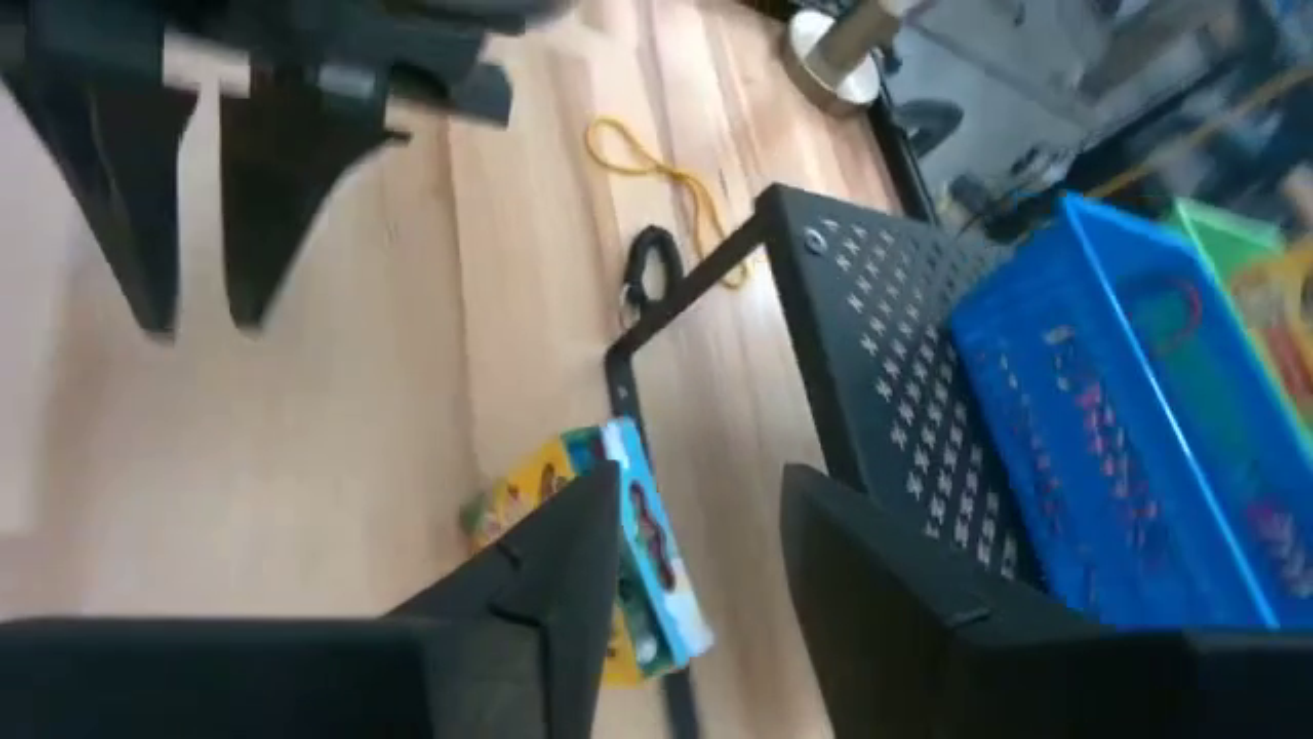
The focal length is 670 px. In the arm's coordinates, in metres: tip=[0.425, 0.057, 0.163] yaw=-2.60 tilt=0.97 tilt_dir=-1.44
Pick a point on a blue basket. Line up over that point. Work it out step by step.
Blue basket: pixel (1156, 454)
Spot straight below the gripper: (439, 622)
Error right in the picture ≈ 0.146 m
Error up in the picture ≈ 0.033 m
Picture right, in the arm's axes = (cos(yaw), sin(yaw)) = (cos(-2.60), sin(-2.60)) = (-0.857, -0.516)
Picture up, in the arm's axes = (-sin(yaw), cos(yaw)) = (0.516, -0.857)
Move = error right * picture right + error up * picture up = 0.146 * (-0.857, -0.516) + 0.033 * (0.516, -0.857) = (-0.108, -0.104) m
Goal = tip + move = (0.425, 0.057) + (-0.108, -0.104) = (0.317, -0.047) m
Length of the move = sqrt((-0.108)^2 + (-0.104)^2) = 0.150 m
Lined up to begin with (within 0.02 m)? 0.150 >= 0.02, so no
